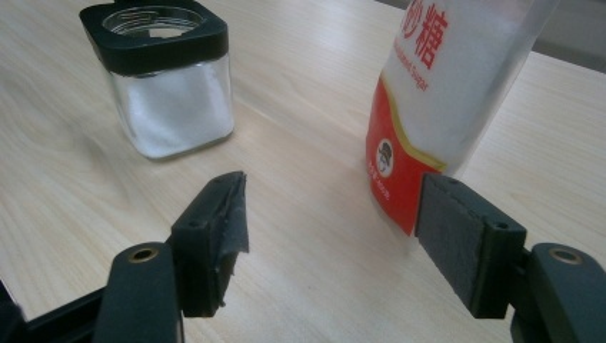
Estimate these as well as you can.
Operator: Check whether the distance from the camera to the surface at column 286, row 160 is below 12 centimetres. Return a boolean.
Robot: false
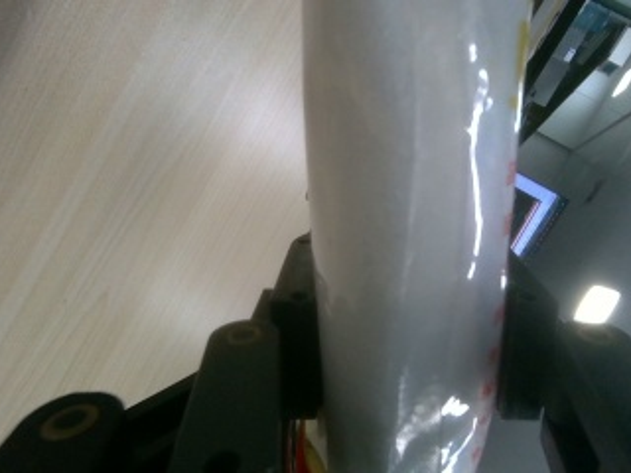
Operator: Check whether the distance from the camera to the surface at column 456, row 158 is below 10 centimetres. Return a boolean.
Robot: true
